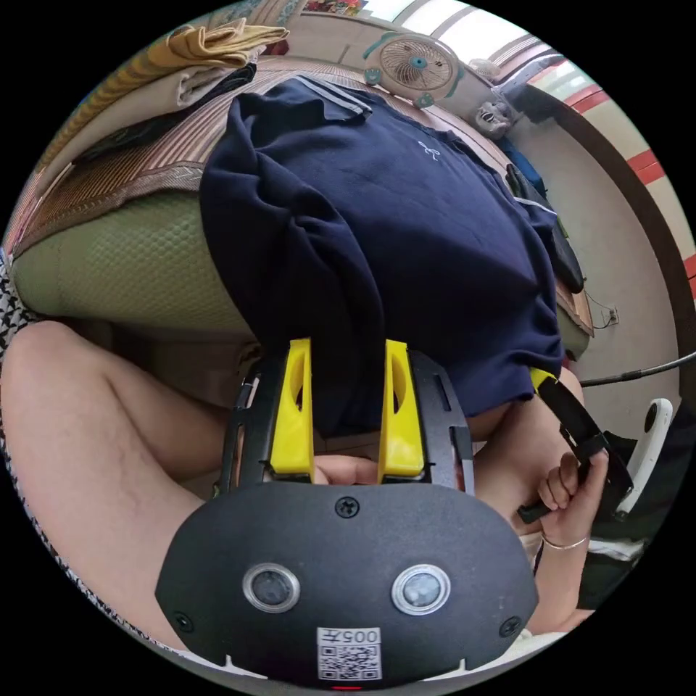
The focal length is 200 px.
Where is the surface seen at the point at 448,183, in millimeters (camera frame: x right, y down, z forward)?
(123, -210, 184)

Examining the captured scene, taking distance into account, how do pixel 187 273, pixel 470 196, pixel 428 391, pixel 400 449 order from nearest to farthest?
1. pixel 400 449
2. pixel 428 391
3. pixel 187 273
4. pixel 470 196

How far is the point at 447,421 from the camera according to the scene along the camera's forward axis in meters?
0.077

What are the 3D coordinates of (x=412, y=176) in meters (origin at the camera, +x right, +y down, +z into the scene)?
(0.065, -0.181, 0.159)

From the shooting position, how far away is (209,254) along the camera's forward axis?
112 mm

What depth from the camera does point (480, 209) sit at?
0.658 feet

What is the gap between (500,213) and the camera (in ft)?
0.752

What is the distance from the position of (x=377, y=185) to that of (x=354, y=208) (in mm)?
43

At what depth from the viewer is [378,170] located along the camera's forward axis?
0.468ft

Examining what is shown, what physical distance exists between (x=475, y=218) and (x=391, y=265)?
161 mm

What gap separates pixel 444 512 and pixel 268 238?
14.7cm

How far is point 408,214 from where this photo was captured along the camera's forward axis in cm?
14.6

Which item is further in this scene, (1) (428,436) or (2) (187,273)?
(2) (187,273)

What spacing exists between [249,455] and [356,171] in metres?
0.208

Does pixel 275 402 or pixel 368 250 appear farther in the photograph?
pixel 368 250

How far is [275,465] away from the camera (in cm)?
6.2

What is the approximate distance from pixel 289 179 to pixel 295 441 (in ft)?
0.471

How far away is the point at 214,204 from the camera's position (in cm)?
8.7

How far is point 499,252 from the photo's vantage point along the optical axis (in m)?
0.188

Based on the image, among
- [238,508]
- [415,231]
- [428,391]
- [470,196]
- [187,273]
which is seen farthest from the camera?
[470,196]

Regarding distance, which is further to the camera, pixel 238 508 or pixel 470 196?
pixel 470 196

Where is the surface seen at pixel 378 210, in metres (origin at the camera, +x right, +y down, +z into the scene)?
(0.022, -0.110, 0.136)
